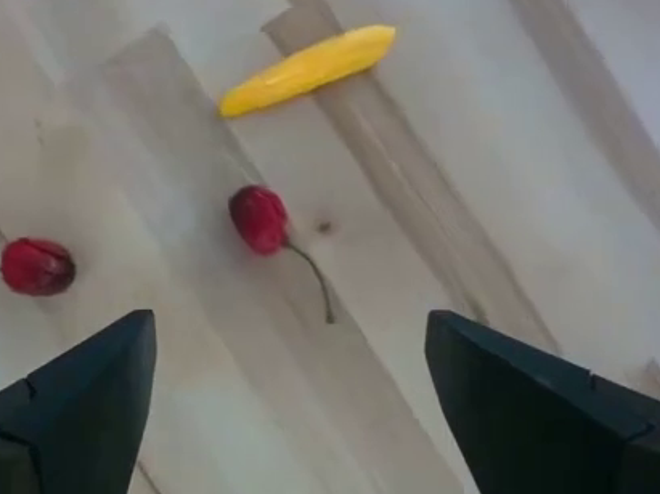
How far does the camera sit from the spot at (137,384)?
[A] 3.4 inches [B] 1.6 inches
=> A
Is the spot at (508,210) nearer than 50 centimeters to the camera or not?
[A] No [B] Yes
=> B
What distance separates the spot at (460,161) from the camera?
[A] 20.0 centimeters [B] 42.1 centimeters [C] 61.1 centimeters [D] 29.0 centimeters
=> A
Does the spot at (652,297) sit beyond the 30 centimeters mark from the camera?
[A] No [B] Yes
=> A
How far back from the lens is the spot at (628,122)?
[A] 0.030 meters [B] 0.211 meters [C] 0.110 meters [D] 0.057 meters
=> B
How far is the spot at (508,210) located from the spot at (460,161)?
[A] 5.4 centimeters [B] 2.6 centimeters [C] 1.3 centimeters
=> B
